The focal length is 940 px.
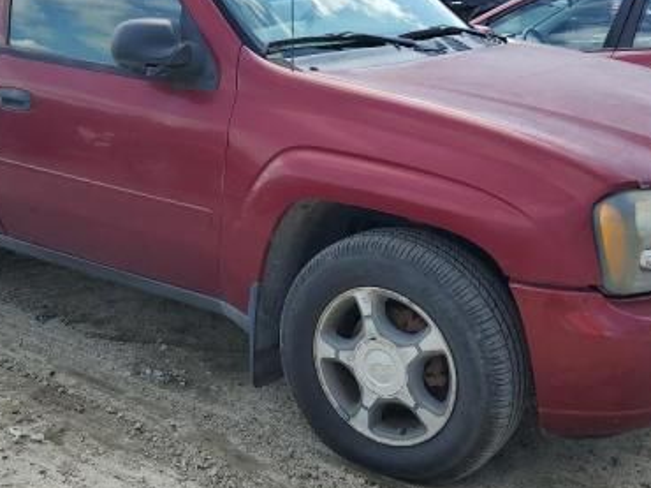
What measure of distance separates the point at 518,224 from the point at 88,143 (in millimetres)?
1703

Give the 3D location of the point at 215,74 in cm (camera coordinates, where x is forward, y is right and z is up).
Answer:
(319, -38, 58)

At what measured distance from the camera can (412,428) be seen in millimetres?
3073

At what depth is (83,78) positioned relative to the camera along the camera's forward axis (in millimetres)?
3505

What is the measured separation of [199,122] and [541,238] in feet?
4.12

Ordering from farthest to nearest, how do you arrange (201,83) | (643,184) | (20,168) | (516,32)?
(516,32)
(20,168)
(201,83)
(643,184)

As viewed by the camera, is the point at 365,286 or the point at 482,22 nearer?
the point at 365,286

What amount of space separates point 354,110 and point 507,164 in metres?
0.53

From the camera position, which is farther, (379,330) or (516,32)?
(516,32)

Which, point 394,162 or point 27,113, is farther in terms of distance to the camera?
point 27,113

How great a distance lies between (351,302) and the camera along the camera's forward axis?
3029 mm

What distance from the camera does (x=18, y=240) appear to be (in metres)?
4.04

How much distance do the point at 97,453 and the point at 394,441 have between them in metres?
1.04

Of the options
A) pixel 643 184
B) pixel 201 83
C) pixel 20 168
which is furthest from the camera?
pixel 20 168

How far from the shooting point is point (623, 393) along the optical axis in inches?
105

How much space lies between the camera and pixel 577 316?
2.61 metres

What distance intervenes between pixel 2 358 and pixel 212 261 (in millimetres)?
1263

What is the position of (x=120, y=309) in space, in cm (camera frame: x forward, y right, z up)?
(453, -100, -32)

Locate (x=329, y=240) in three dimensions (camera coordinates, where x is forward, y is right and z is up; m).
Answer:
(3.27, 0.01, 0.01)

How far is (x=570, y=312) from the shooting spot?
103 inches

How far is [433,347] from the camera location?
288cm

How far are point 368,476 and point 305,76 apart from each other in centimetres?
133

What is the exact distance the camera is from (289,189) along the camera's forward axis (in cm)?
302
